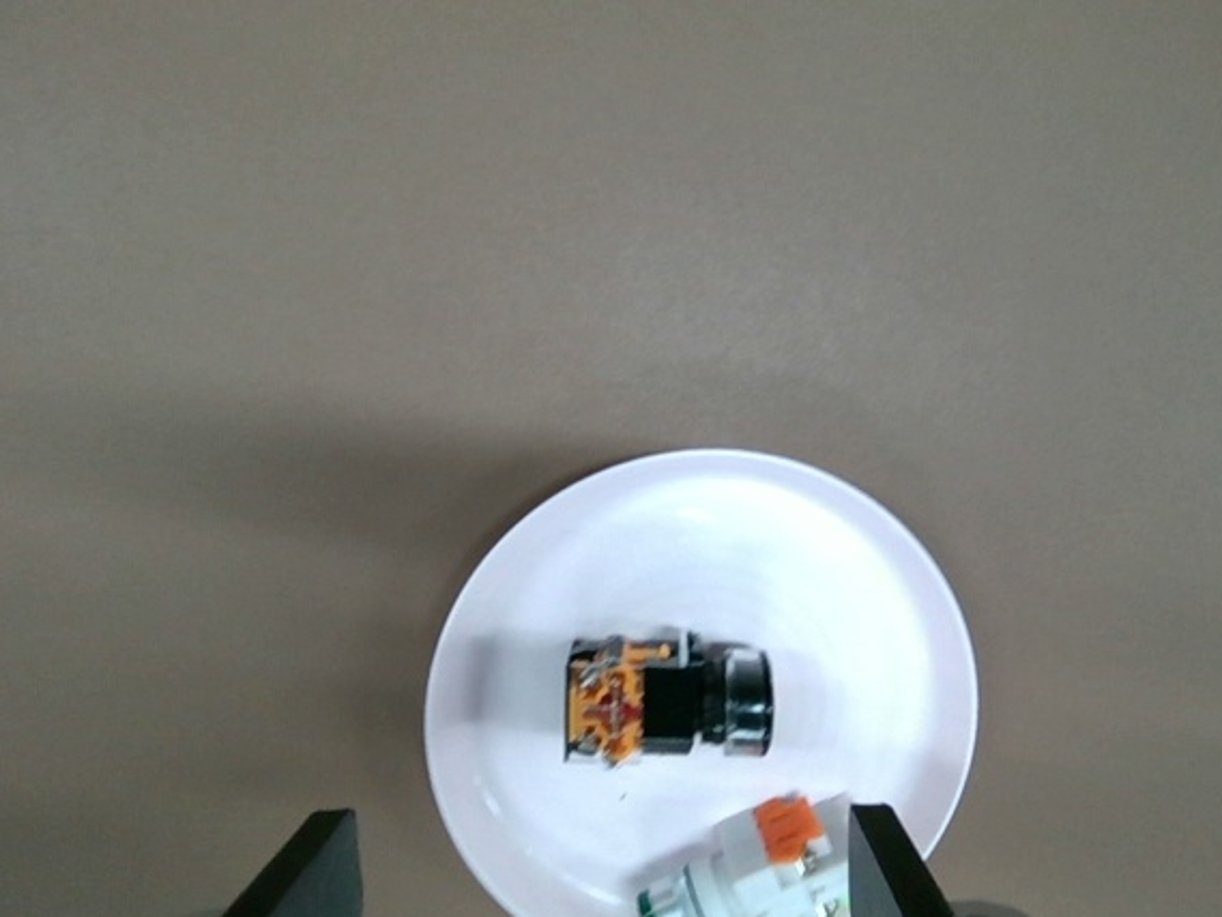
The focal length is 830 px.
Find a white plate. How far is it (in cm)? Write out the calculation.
Pixel: (731, 546)
Edge pixels: (500, 904), (894, 520)
Size in the image = sqrt((894 - 500)**2 + (904 - 520)**2) = 550 px
Actual size ~ 18.6 cm
Depth = focal length * actual size / size in the image = 830 * 18.6 / 550 = 28.1 cm
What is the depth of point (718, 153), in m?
0.266
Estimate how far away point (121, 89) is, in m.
0.250
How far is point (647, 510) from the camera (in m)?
0.277
